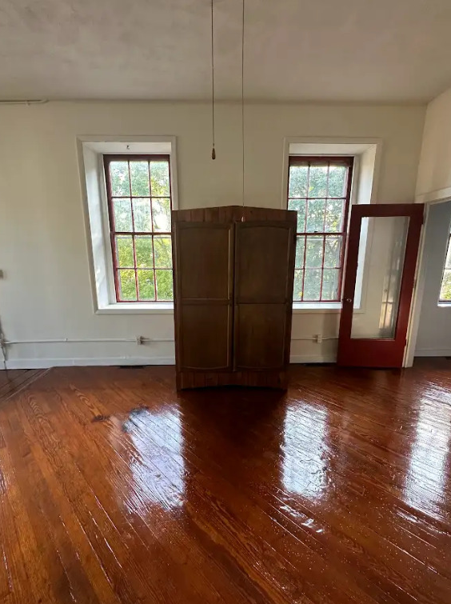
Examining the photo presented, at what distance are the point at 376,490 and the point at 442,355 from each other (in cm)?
270

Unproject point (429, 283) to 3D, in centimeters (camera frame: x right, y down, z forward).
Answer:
(238, -21, 341)

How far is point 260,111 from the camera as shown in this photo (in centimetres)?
313

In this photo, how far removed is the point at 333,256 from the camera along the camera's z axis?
3.82 meters

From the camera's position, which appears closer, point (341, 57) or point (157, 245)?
point (341, 57)

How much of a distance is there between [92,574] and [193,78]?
3.63 metres

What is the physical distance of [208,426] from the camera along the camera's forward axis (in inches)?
97.3

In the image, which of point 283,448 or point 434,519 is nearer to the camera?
point 434,519

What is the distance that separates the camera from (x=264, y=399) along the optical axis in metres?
2.90

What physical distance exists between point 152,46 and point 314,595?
3.57 metres

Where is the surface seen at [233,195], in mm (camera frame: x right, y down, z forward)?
(94, -1200, 3306)

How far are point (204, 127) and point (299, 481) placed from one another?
133 inches

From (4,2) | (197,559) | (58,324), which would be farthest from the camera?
(58,324)

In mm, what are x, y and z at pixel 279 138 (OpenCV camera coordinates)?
(588, -1786, 3194)

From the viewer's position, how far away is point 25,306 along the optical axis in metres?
3.48

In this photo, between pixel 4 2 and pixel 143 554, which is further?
pixel 4 2

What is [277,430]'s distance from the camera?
8.00ft

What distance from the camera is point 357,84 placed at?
2.67 meters

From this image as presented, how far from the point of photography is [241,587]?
4.45 ft

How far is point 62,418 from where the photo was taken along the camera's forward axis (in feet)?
8.56

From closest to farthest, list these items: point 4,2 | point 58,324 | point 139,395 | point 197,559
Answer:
1. point 197,559
2. point 4,2
3. point 139,395
4. point 58,324

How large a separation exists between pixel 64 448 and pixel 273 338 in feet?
6.59

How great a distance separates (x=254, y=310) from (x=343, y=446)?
4.45 feet
